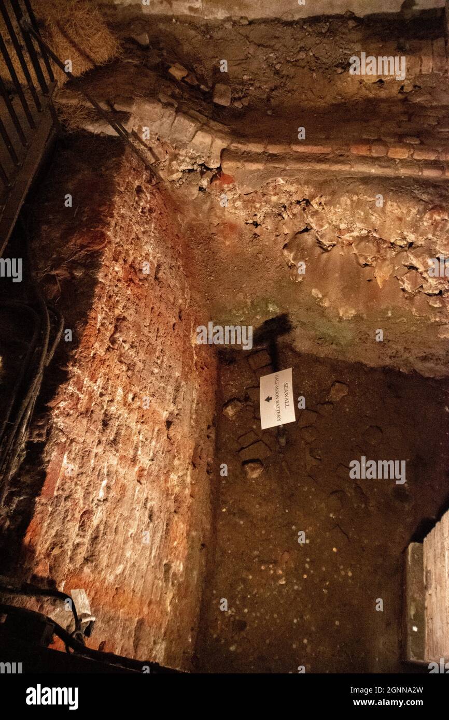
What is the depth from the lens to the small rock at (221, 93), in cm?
339.6
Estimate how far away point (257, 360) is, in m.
4.309
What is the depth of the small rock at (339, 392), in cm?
415.2
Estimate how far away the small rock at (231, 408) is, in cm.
419.5
